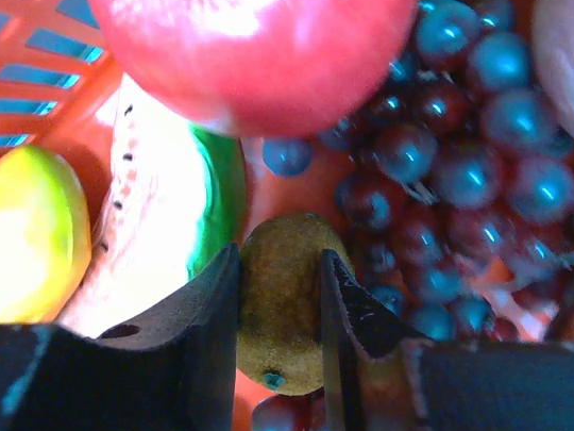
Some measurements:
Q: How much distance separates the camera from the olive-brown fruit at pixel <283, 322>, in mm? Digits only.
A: 119
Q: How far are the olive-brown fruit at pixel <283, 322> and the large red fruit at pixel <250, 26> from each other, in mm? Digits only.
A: 79
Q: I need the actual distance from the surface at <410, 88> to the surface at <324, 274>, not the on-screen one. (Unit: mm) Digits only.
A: 71
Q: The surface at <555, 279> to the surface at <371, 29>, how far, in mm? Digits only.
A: 124
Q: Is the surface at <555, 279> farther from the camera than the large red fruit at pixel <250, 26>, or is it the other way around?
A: surface at <555, 279>
